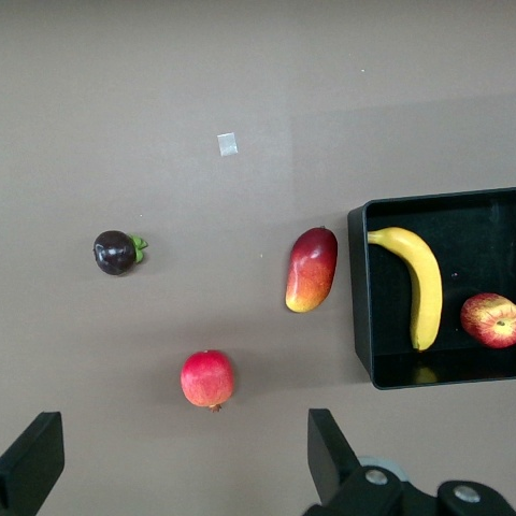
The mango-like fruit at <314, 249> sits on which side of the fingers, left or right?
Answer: right
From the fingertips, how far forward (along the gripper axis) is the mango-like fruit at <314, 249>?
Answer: approx. 40.0 centimetres
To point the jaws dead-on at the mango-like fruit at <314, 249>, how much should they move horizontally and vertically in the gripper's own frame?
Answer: right: 14.4 centimetres; up: 4.5 centimetres
